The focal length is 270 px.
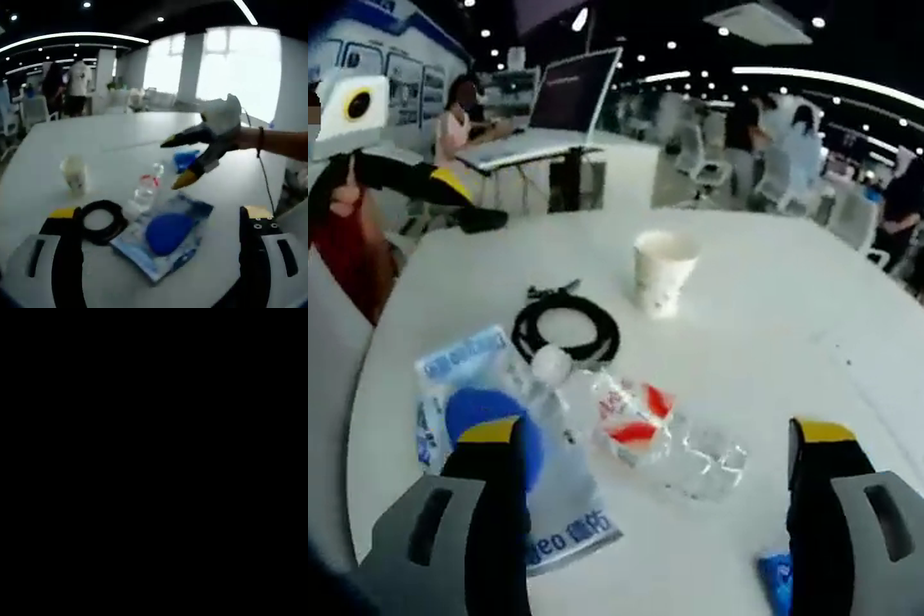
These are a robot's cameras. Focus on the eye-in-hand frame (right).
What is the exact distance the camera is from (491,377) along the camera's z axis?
21.8cm

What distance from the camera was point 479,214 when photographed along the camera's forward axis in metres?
0.464

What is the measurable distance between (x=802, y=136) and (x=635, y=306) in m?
2.831

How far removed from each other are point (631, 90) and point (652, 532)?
528.5 centimetres

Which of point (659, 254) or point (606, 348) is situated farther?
point (659, 254)

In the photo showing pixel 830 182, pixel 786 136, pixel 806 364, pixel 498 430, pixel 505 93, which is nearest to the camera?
pixel 498 430

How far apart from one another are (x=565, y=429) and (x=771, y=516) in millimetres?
173

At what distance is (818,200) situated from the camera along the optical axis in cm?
210.7

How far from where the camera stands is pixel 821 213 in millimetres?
2046

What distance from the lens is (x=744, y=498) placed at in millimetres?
152

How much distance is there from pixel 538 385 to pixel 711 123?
3.642 m

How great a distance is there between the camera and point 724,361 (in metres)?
0.263

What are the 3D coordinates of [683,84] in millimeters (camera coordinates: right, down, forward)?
(970, -3748, 3341)

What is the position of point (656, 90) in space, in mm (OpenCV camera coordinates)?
(538, -3722, 3537)

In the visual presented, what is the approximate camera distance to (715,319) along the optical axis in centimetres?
31.6

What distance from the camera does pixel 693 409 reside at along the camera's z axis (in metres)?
0.220

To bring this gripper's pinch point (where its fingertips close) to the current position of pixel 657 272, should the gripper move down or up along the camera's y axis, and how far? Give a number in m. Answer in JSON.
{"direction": "up", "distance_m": 0.089}

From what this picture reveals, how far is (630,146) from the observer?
1653 millimetres

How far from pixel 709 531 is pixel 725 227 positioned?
22.89 inches

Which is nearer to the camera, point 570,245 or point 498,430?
point 498,430

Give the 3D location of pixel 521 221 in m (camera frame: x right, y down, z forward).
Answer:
(-0.192, -0.170, 0.504)

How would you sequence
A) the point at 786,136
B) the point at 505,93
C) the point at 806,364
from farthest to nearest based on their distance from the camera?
the point at 505,93 > the point at 786,136 > the point at 806,364

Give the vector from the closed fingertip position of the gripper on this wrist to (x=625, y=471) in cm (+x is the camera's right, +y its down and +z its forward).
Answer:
(-2.6, 6.7, 4.9)

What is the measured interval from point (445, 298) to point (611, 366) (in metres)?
0.239

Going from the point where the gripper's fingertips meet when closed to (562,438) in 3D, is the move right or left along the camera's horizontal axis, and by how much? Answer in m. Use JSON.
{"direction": "left", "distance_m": 0.071}

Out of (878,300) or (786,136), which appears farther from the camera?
(786,136)

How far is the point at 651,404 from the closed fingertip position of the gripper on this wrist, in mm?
40
